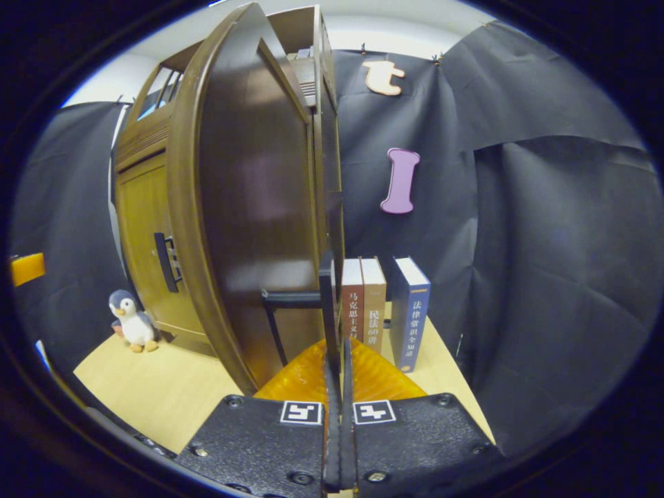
the surface at (460,319) minus the surface at (357,335) depth: 506 mm
lens-to-surface at (404,245) distance: 905 mm
camera-nearest of the surface at (299,181) and the surface at (357,399): the surface at (357,399)
the surface at (411,169) camera range: 818 mm
the surface at (445,101) z distance from camera: 744 mm
